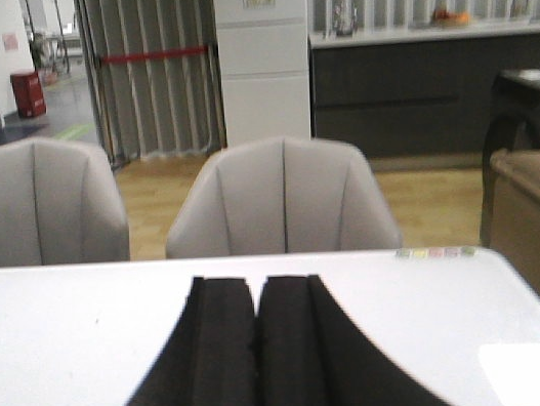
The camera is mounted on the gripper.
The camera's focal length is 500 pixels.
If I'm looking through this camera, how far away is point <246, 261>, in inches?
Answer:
37.0 in from the camera.
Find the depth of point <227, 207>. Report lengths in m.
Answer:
Looks like 1.107 m.
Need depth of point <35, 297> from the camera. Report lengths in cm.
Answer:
Its depth is about 86.2 cm.
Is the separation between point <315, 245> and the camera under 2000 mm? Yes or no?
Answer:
yes
